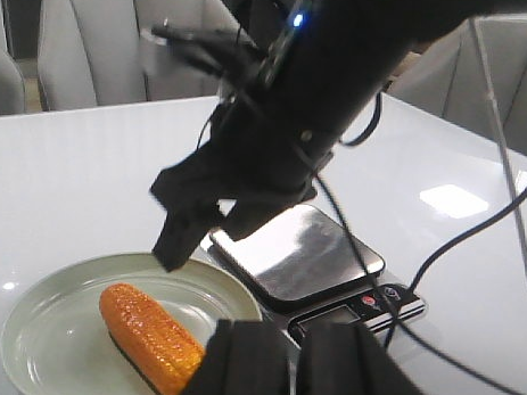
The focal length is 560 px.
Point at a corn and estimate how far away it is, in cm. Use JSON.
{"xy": [151, 342], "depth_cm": 40.4}
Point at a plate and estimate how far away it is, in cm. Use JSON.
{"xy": [56, 347], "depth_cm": 43.5}
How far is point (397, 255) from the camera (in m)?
0.630
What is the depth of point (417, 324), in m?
0.530
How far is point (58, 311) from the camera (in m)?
0.466
